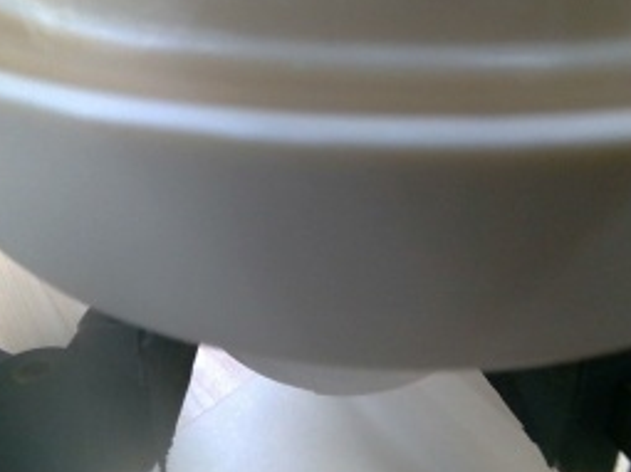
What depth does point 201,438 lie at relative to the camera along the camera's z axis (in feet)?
0.65

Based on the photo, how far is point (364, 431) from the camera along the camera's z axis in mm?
201

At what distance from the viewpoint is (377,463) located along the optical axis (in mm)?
193

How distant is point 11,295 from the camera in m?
0.26

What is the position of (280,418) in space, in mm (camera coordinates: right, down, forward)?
(-14, 70, 205)

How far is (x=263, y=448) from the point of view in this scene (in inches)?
7.75

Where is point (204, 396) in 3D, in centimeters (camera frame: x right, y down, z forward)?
(-4.7, 6.7, 22.2)

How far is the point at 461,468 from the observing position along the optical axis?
0.628 ft

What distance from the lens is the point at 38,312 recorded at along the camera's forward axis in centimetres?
25.1

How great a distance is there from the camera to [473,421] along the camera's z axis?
0.20 meters

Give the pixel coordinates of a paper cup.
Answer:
(337, 253)
